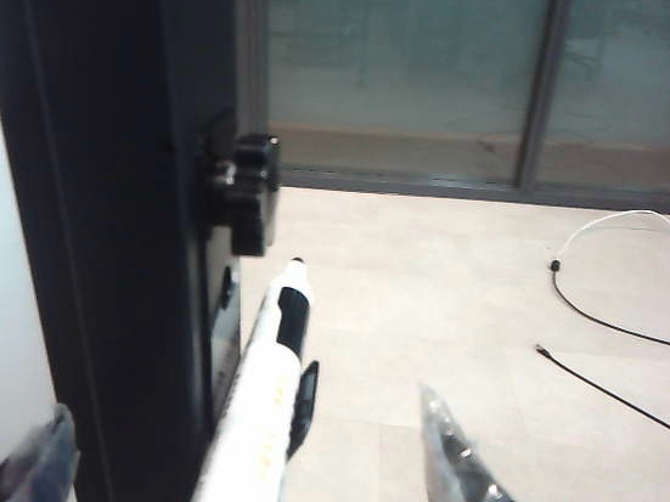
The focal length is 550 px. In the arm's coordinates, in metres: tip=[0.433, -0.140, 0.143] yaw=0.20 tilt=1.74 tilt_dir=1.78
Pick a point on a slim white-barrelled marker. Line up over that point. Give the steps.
Slim white-barrelled marker: at (268, 388)
Where the gripper would land: (246, 465)
Error right in the picture ≈ 0.003 m
Error up in the picture ≈ 0.019 m
Picture right, in the arm's axes = (cos(yaw), sin(yaw)) = (cos(0.20), sin(0.20)) = (0.980, 0.199)
Picture up, in the arm's axes = (-sin(yaw), cos(yaw)) = (-0.199, 0.980)
Move = error right × picture right + error up × picture up = 0.003 × (0.980, 0.199) + 0.019 × (-0.199, 0.980) = (-0.001, 0.019) m
New position = tip + move = (0.433, -0.140) + (-0.001, 0.019) = (0.432, -0.121) m
Length of the move = √((-0.001)² + 0.019²) = 0.019 m
Lined up before moving (within 0.02 m)? 0.019 < 0.02, so yes
